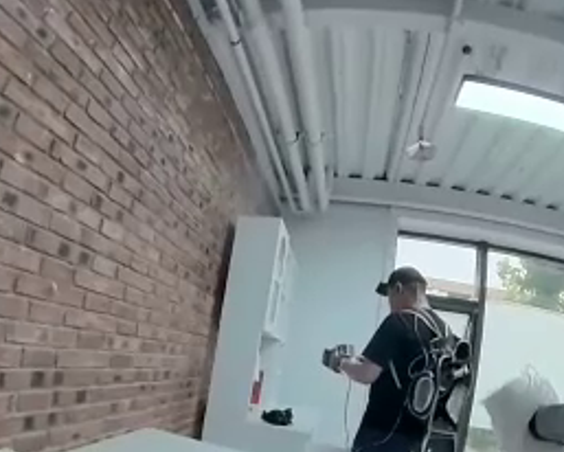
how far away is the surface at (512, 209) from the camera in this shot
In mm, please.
3097 mm

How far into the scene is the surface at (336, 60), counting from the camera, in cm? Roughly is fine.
214 cm

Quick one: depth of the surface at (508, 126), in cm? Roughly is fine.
234 cm

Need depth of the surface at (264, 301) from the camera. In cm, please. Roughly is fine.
178 cm

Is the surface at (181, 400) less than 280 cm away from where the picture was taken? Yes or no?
yes

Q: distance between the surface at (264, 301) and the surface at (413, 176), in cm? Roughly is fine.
215 cm

